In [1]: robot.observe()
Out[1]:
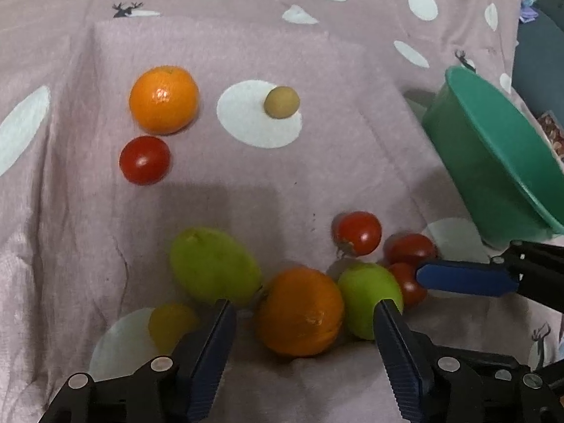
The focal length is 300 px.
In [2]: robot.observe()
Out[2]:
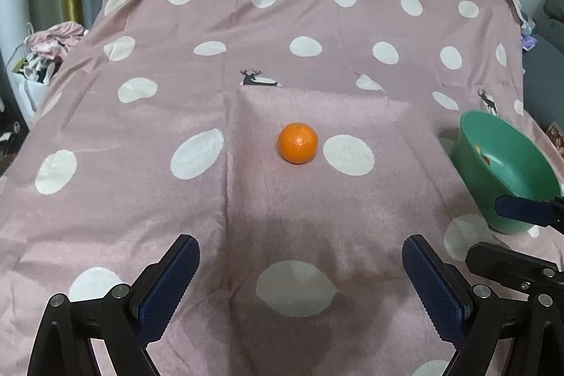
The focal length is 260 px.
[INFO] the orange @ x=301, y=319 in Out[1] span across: 38 millimeters.
